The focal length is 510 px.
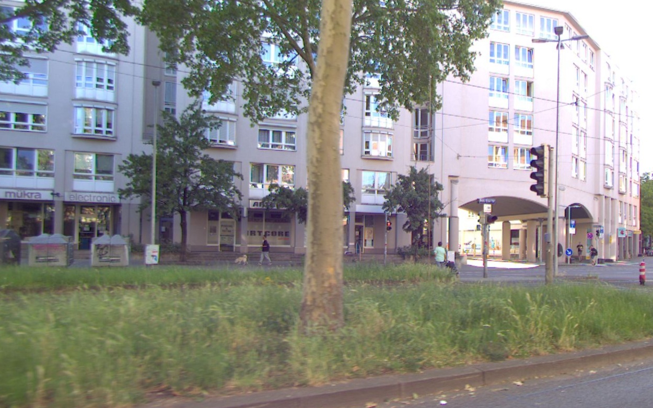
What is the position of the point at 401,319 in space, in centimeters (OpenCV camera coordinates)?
(95, 141, 639)

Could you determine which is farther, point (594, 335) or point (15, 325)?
point (594, 335)

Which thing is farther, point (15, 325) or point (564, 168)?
point (564, 168)

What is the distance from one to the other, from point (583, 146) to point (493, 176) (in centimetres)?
1329

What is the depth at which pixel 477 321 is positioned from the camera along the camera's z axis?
6.57 meters

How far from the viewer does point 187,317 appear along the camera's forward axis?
6215 mm

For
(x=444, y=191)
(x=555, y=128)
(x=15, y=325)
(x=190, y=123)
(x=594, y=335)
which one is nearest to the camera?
(x=15, y=325)

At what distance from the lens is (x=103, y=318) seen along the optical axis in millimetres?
6217

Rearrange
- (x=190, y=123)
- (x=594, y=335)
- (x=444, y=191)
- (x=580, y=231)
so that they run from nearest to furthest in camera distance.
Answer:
(x=594, y=335) < (x=190, y=123) < (x=444, y=191) < (x=580, y=231)

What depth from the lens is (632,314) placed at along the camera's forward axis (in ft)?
23.7

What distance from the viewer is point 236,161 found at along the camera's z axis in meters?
35.8

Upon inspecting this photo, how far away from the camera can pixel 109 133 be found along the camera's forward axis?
112 feet

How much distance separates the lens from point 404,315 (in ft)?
22.1

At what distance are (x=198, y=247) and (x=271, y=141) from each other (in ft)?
27.8

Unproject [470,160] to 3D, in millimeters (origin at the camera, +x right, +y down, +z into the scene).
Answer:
(11418, -3323, 39947)

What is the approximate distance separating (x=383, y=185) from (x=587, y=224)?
2597 centimetres

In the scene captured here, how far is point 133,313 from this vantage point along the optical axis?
644cm

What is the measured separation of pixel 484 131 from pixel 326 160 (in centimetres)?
3684

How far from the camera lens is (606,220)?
50.6m

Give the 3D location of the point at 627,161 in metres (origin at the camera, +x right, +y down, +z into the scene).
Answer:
(35.81, -4.99, 57.97)

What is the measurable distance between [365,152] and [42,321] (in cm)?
3298

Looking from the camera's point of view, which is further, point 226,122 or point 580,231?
point 580,231

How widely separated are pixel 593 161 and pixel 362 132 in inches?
1029
